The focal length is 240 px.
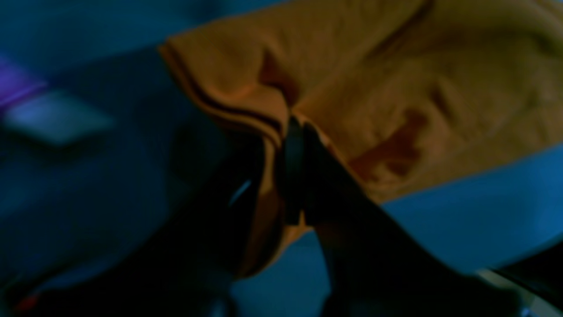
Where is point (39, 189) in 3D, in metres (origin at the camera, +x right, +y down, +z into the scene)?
(-0.104, 0.012, 0.098)

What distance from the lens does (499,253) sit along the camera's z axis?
0.659ft

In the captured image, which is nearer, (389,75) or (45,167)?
(45,167)

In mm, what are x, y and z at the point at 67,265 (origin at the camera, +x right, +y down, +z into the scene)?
(-103, 49, 111)

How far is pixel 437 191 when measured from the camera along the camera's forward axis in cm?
16.0

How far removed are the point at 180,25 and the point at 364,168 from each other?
0.362 ft

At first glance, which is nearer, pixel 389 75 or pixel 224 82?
pixel 224 82

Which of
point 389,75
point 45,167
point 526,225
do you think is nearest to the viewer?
point 45,167

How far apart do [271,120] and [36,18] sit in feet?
0.296

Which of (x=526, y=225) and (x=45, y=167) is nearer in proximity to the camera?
(x=45, y=167)

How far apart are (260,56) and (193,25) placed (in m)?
0.030

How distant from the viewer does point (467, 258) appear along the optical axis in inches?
7.42

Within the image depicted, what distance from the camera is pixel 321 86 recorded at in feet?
0.377

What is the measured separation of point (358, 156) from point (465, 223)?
11.7 centimetres

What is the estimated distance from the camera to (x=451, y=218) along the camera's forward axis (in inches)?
6.77

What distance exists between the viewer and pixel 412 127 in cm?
13.2

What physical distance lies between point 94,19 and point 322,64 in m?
0.092

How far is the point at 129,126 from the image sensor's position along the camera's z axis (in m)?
0.102

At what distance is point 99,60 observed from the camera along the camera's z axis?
93mm

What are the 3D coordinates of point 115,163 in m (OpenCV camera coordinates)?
(-0.076, 0.001, 0.105)

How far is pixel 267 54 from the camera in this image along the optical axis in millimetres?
102

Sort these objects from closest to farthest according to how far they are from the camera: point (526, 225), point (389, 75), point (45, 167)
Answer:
1. point (45, 167)
2. point (389, 75)
3. point (526, 225)

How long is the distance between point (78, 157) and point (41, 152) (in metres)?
0.013
